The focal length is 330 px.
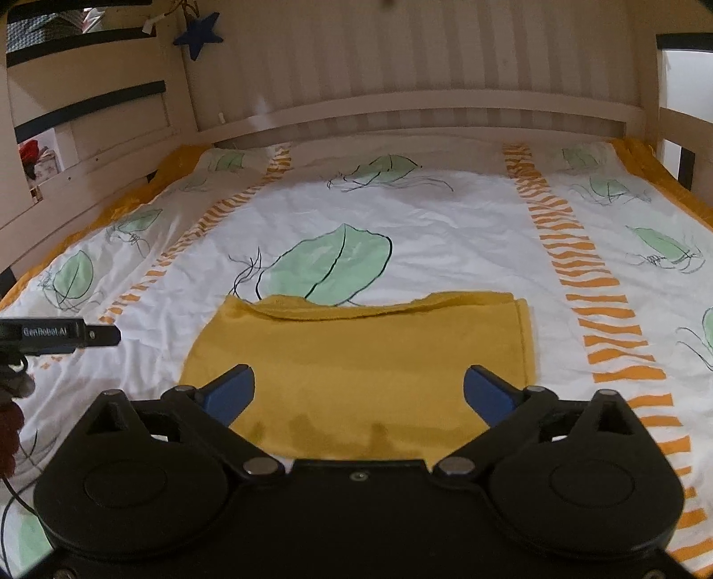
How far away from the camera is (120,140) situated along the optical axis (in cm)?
89.2

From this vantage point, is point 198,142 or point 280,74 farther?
point 198,142

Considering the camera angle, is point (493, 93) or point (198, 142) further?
point (198, 142)

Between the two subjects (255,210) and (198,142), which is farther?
(198,142)

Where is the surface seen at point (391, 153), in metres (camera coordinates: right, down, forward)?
(0.100, -0.460, 1.039)

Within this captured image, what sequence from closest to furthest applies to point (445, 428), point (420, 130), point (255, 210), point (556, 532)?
point (556, 532), point (445, 428), point (255, 210), point (420, 130)

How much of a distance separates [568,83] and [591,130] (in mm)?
189

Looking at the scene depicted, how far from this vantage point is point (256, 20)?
0.937 metres

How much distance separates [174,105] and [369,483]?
1.561m

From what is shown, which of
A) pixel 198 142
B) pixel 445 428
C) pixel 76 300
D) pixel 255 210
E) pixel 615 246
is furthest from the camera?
pixel 198 142

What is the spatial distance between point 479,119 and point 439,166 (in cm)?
33.5

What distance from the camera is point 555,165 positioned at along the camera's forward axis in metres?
0.795

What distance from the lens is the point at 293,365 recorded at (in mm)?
359

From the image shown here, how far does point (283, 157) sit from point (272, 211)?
447 millimetres

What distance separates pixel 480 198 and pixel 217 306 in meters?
0.568

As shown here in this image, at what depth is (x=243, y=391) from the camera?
117 millimetres

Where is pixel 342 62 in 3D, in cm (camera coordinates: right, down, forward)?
(-6.7, -83.2, 99.6)

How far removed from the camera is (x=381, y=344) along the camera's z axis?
359mm

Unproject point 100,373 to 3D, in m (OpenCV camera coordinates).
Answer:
(-0.401, 0.126, 0.385)

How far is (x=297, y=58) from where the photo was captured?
1019 millimetres

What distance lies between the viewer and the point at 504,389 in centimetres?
9.8

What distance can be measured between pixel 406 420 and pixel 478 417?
0.064 meters

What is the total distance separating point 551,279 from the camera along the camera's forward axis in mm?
410
